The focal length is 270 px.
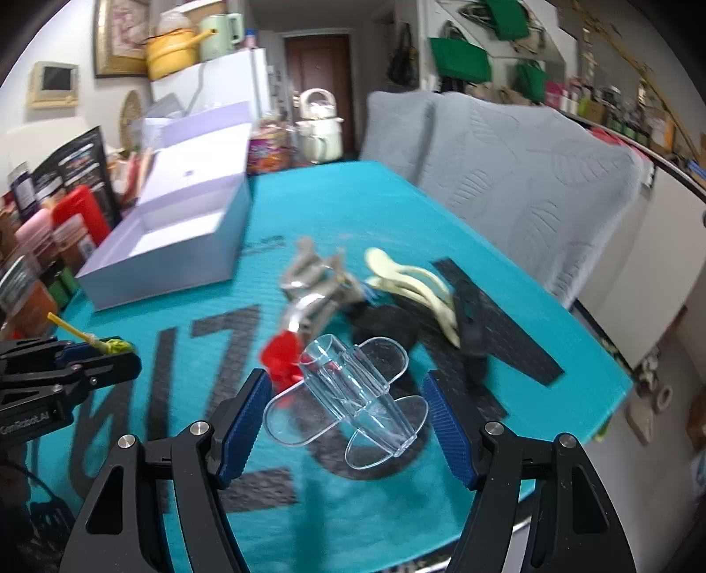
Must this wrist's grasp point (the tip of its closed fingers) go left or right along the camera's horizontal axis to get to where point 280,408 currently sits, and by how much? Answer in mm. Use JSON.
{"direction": "left", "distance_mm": 30}

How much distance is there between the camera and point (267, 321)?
221 millimetres

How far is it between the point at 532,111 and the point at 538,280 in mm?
322

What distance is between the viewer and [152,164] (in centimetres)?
44.3

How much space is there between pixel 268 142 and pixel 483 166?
17.94 inches

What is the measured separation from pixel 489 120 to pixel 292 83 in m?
3.75

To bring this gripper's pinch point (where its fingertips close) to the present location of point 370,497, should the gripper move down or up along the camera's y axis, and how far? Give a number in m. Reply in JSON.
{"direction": "down", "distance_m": 0.070}

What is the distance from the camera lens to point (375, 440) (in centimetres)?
9.2

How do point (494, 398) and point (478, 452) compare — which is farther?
point (494, 398)

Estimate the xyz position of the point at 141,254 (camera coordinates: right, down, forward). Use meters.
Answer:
(-0.217, -0.049, 0.224)

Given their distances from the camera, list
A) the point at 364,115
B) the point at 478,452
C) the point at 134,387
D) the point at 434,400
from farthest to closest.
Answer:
the point at 364,115 > the point at 134,387 > the point at 434,400 > the point at 478,452

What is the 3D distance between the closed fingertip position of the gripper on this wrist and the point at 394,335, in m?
0.04

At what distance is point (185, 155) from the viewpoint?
42.7cm

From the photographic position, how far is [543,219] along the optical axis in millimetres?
309

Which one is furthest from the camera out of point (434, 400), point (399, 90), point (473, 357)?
point (399, 90)

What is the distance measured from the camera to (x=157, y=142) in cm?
48.3

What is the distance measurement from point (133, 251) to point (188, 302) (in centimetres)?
23.5

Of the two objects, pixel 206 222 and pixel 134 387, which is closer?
pixel 134 387

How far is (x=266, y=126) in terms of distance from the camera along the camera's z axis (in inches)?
29.73

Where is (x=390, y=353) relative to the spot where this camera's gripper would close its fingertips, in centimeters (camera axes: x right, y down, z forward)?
(2.0, -1.0, 0.2)

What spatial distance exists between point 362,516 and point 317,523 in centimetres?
2.4

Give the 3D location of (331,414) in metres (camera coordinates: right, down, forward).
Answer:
(-0.006, 0.045, 0.101)

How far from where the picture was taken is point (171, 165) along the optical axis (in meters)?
0.41

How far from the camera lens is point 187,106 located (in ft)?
2.48

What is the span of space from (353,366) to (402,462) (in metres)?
0.08

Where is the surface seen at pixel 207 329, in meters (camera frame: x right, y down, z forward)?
(-0.124, 0.026, 0.217)

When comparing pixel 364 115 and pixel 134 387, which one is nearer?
pixel 134 387
